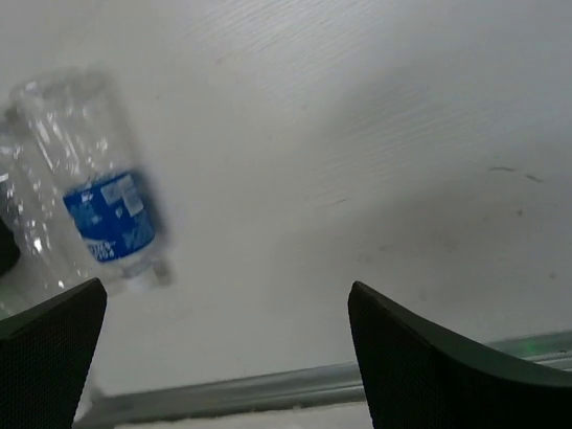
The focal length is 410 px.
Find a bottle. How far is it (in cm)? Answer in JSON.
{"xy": [67, 106], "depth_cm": 39.0}
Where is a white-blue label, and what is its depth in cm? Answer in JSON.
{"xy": [111, 218], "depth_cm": 35.3}
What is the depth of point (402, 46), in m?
0.279
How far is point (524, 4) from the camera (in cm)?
24.9
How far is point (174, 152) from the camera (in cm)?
37.0
